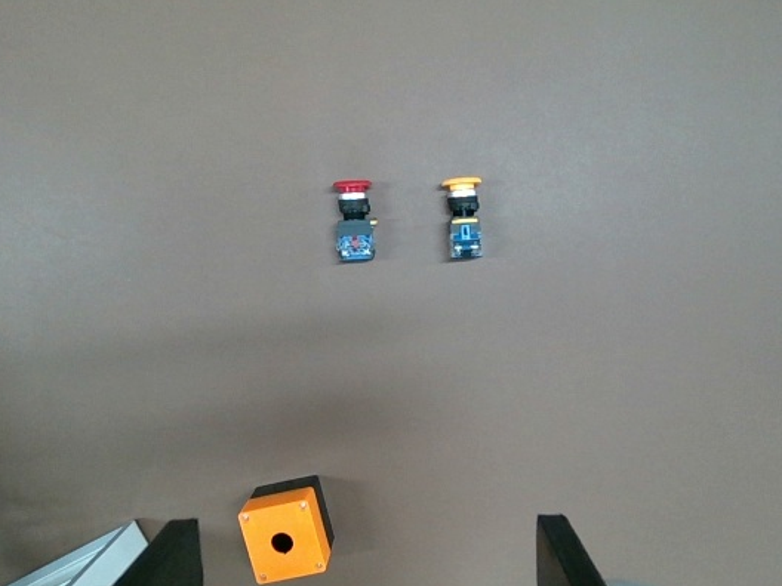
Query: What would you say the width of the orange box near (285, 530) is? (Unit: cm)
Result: The real width of the orange box near (285, 530) is roughly 8.4 cm.
